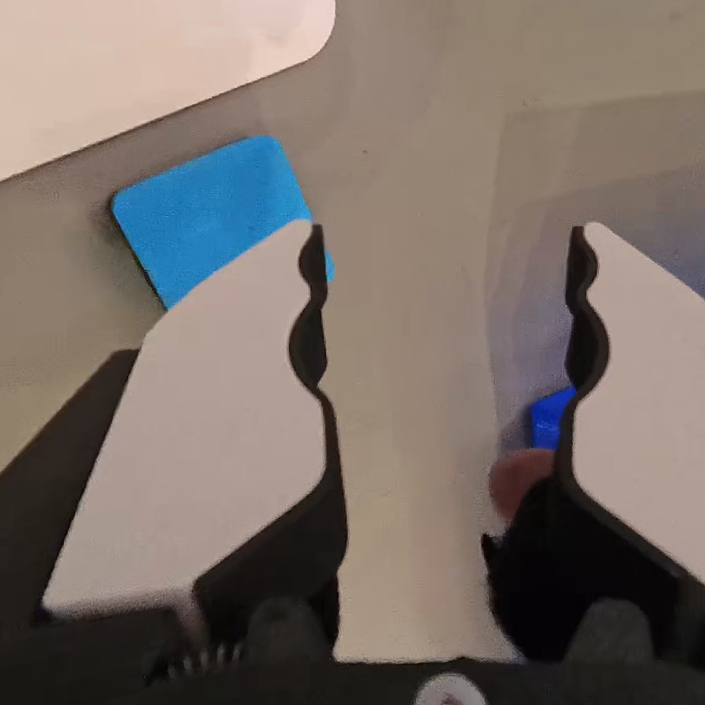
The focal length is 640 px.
The depth of point [213, 182] is 19 cm.
From the lens, point [527, 164] is about 26 cm away.
In camera coordinates, point [480, 245] has a depth of 25 cm.
The distance between the lens and point [381, 614] is 27 cm.
